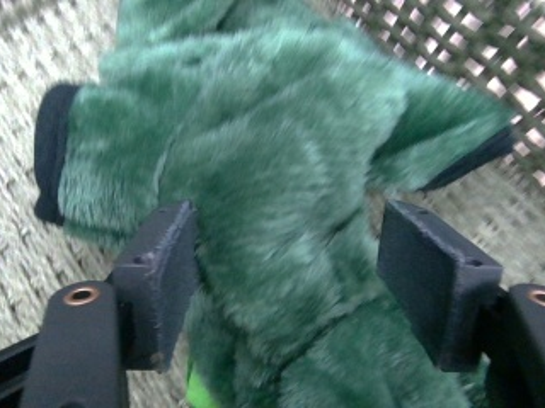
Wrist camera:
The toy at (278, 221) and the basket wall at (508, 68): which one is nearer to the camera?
the toy

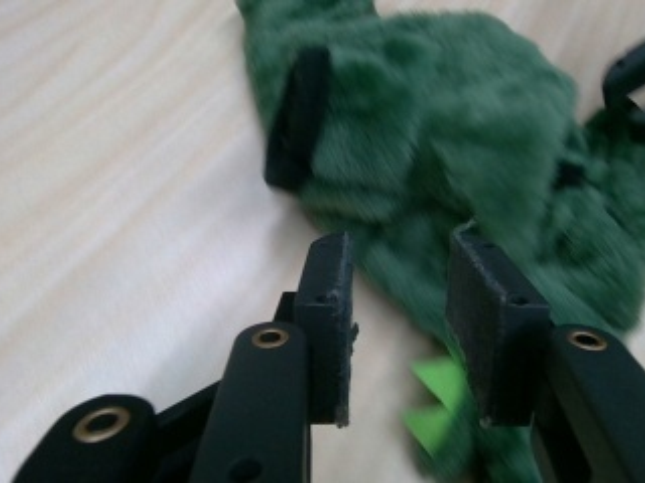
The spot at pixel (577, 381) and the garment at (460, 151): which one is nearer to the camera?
the spot at pixel (577, 381)

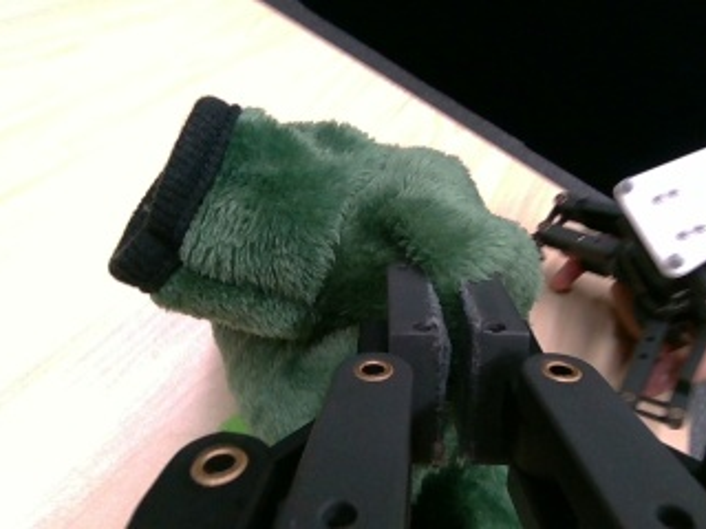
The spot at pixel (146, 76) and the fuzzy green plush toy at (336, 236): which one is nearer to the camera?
the fuzzy green plush toy at (336, 236)

